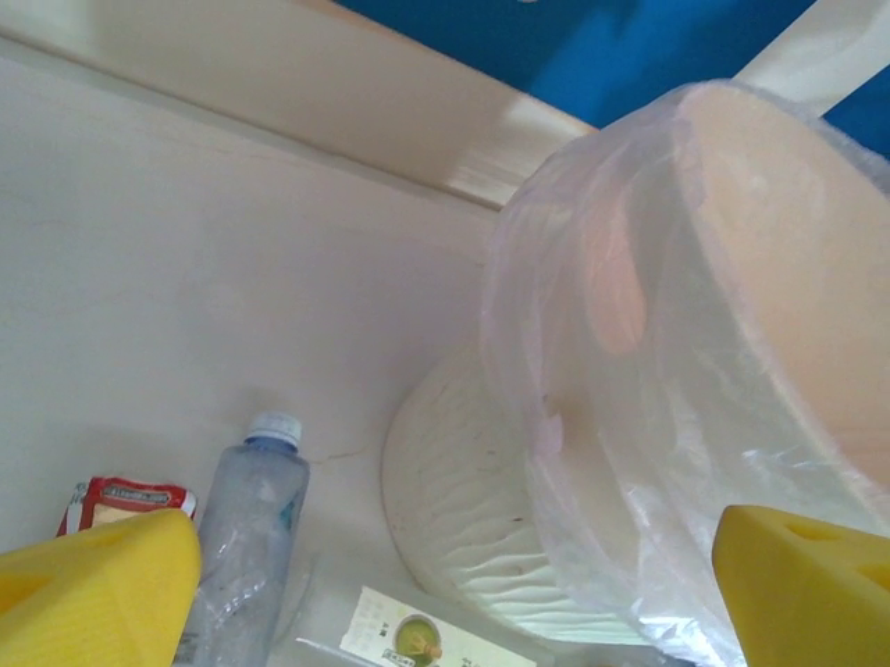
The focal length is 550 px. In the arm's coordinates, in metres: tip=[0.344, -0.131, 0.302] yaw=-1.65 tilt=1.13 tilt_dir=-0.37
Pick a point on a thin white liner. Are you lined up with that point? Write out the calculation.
Thin white liner: pixel (626, 349)
Where the gripper would land if lowered straight down: (202, 645)
Error right in the picture ≈ 0.082 m
Error up in the picture ≈ 0.077 m
Picture right, in the arm's axes = (cos(yaw), sin(yaw)) = (cos(-1.65), sin(-1.65)) = (-0.079, -0.997)
Picture up, in the arm's axes = (-sin(yaw), cos(yaw)) = (0.997, -0.079)
Move = error right · picture right + error up · picture up = 0.082 · (-0.079, -0.997) + 0.077 · (0.997, -0.079) = (0.070, -0.088) m
Target = tip + move = (0.344, -0.131) + (0.070, -0.088) = (0.414, -0.219) m
Distance to move = √(0.070² + (-0.088)²) = 0.112 m
Lined up (within 0.02 m)? 0.112 ≥ 0.02, so no
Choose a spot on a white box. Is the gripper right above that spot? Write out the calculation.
White box: pixel (419, 641)
Where the gripper would land if lowered straight down: (202, 645)
Error right in the picture ≈ 0.111 m
Error up in the picture ≈ 0.006 m
Picture right, in the arm's axes = (cos(yaw), sin(yaw)) = (cos(-1.65), sin(-1.65)) = (-0.079, -0.997)
Picture up, in the arm's axes = (-sin(yaw), cos(yaw)) = (0.997, -0.079)
Move = error right · picture right + error up · picture up = 0.111 · (-0.079, -0.997) + 0.006 · (0.997, -0.079) = (-0.003, -0.111) m
Target = tip + move = (0.344, -0.131) + (-0.003, -0.111) = (0.341, -0.242) m
Distance to move = √((-0.003)² + (-0.111)²) = 0.111 m
Lined up (within 0.02 m)? 0.111 ≥ 0.02, so no
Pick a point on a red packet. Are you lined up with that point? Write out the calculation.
Red packet: pixel (118, 498)
Where the gripper would land if lowered straight down: (202, 645)
Error right in the picture ≈ -0.057 m
Error up in the picture ≈ 0.060 m
Picture right, in the arm's axes = (cos(yaw), sin(yaw)) = (cos(-1.65), sin(-1.65)) = (-0.079, -0.997)
Picture up, in the arm's axes = (-sin(yaw), cos(yaw)) = (0.997, -0.079)
Move = error right · picture right + error up · picture up = -0.057 · (-0.079, -0.997) + 0.060 · (0.997, -0.079) = (0.064, 0.052) m
Target = tip + move = (0.344, -0.131) + (0.064, 0.052) = (0.408, -0.079) m
Distance to move = √(0.064² + 0.052²) = 0.082 m
Lined up (within 0.02 m)? 0.082 ≥ 0.02, so no
